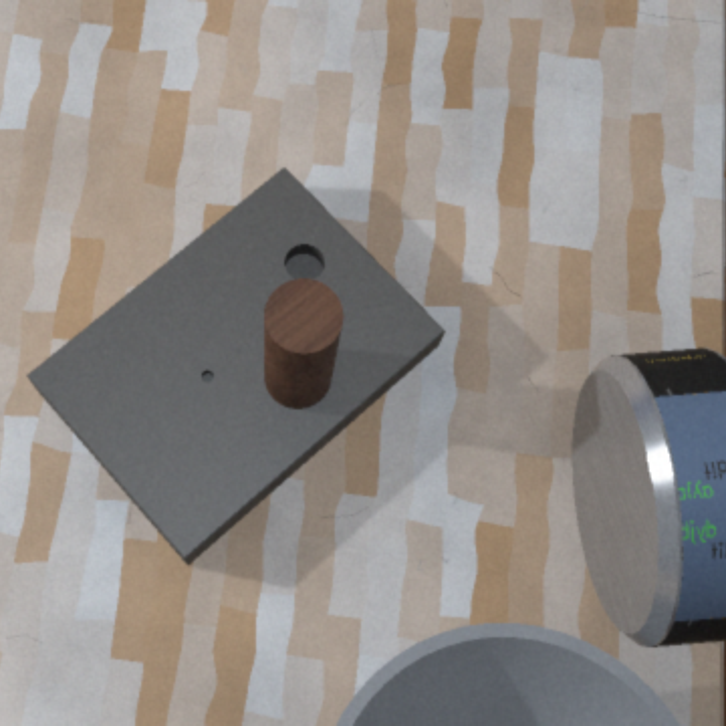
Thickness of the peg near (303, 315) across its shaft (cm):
2.2 centimetres
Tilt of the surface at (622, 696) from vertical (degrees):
44 deg
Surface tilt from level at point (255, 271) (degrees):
0 deg
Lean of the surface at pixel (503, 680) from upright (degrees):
47 deg
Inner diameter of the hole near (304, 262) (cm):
1.4 centimetres
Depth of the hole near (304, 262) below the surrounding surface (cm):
0.9 centimetres
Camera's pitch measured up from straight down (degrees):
17 deg
